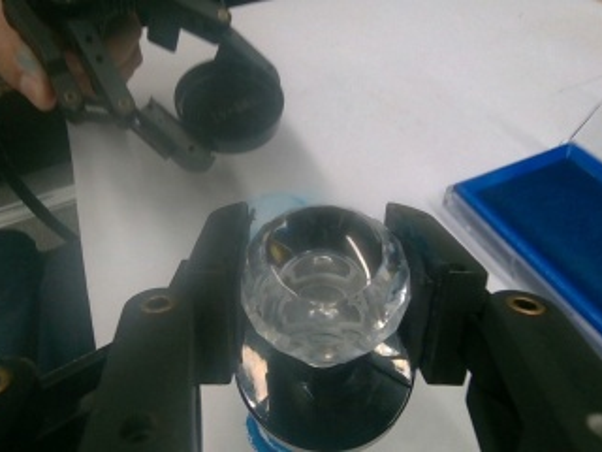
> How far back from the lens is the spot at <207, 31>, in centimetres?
roughly 21.7 centimetres
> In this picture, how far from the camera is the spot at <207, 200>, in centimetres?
roughly 24.3 centimetres
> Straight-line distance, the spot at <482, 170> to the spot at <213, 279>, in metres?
roughly 0.224 metres
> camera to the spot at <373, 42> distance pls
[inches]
roughly 14.4 inches
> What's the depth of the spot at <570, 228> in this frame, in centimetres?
roughly 20.5 centimetres
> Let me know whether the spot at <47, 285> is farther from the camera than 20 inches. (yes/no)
no
